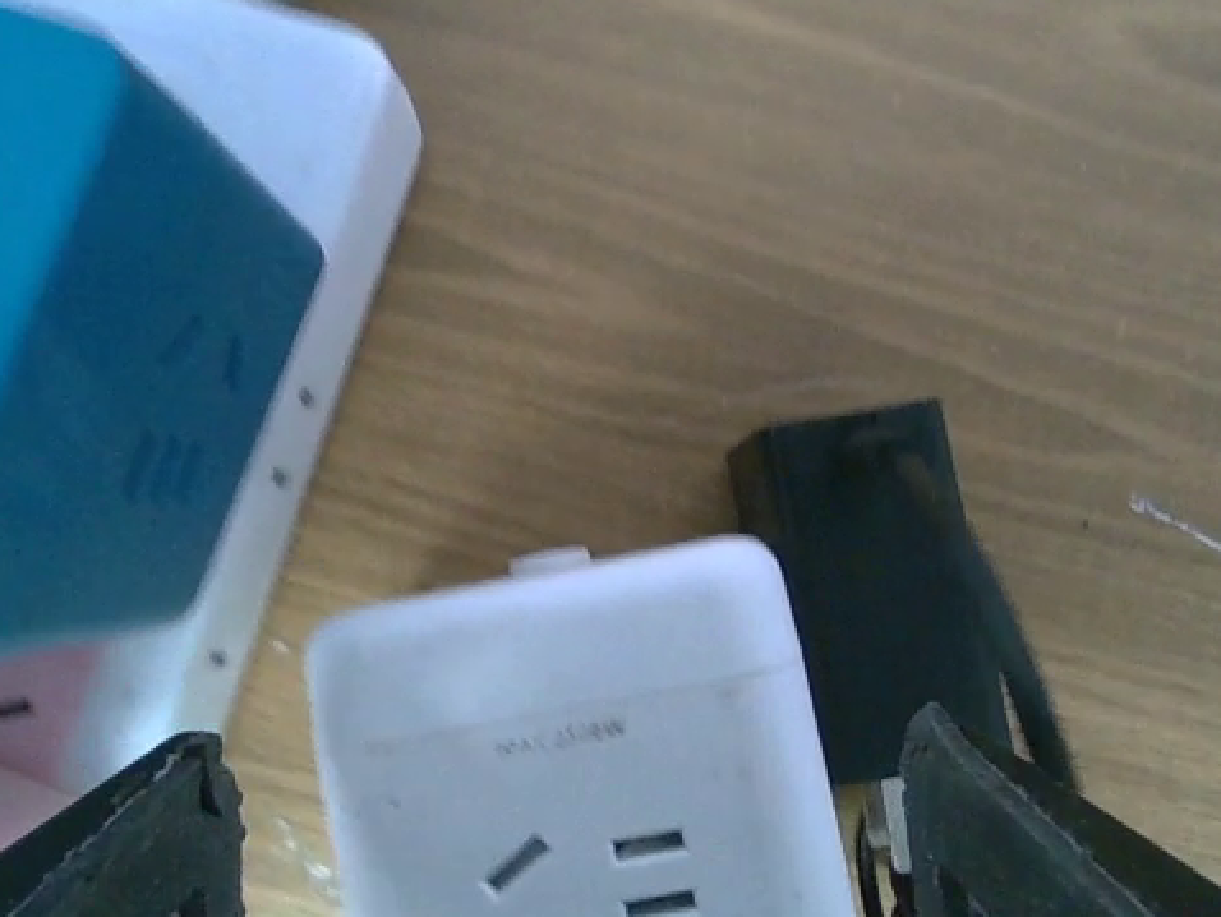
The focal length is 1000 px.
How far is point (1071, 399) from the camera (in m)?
0.166
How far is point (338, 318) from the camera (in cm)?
15.4
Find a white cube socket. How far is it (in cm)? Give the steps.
Position in the image: (578, 808)
Edges: (337, 857), (827, 781)
Apparent size = √((827 − 337)² + (857 − 781)²) = 496 px
Actual size ≈ 5.4 cm
Depth = focal length × actual size / apparent size = 1000 × 5.4 / 496 = 10.9 cm
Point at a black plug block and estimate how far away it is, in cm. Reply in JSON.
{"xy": [867, 565], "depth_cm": 13.1}
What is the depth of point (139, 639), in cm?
13.9
